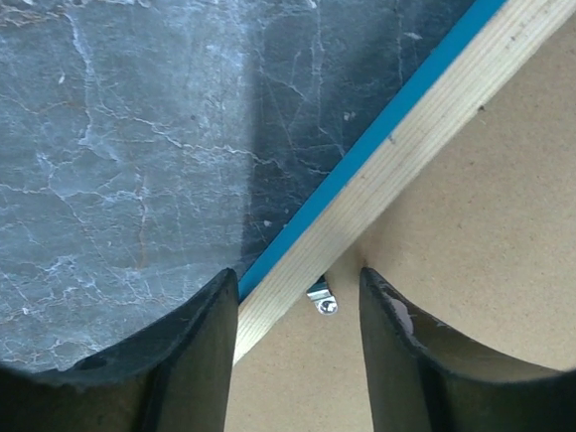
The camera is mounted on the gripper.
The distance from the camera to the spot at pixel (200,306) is 10.7 cm.
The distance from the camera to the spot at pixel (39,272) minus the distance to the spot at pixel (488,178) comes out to 3.5 cm.
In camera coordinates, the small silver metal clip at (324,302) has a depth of 16.0 cm.
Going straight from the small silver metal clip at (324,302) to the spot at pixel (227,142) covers 6.8 cm.
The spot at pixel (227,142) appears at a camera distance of 14.0 cm.
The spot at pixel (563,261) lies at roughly 15.2 cm from the camera.
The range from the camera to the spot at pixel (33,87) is 13.6 cm.
